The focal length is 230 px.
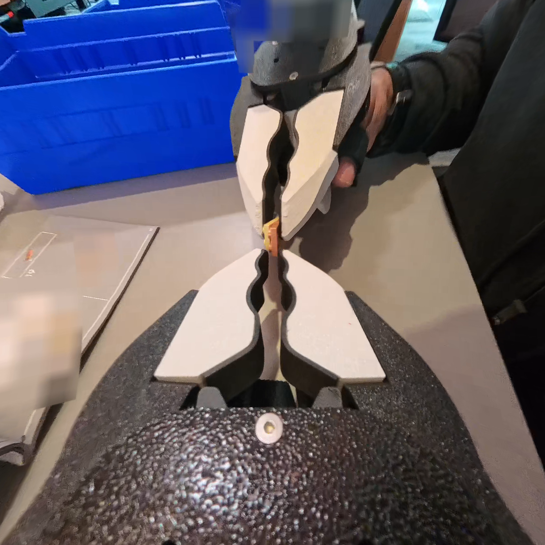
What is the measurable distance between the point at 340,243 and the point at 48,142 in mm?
304

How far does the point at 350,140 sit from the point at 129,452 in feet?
0.557

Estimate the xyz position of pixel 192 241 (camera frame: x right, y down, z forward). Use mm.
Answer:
(-80, -31, 229)

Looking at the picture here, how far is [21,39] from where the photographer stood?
0.956ft

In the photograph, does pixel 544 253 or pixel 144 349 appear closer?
pixel 144 349

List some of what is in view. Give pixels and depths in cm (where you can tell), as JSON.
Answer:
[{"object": "grey table", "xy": [383, 265], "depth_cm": 20.8}, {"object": "open grey instruction booklet", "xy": [88, 265]}]

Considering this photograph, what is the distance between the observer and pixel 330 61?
13.7 centimetres

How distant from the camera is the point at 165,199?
0.262 metres

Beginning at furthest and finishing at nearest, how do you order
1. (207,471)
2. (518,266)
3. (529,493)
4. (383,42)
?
(383,42)
(518,266)
(529,493)
(207,471)

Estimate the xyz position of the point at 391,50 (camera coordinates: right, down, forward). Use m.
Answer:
(0.680, -1.272, 1.310)

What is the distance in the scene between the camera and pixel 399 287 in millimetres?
196

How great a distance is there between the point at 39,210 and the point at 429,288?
412 mm

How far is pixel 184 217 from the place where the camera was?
0.808ft

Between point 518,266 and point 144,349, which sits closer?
point 144,349

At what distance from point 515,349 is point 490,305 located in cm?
3.6

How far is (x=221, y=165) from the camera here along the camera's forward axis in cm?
29.0

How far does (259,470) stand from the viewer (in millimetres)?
43

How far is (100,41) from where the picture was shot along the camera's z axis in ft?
1.012
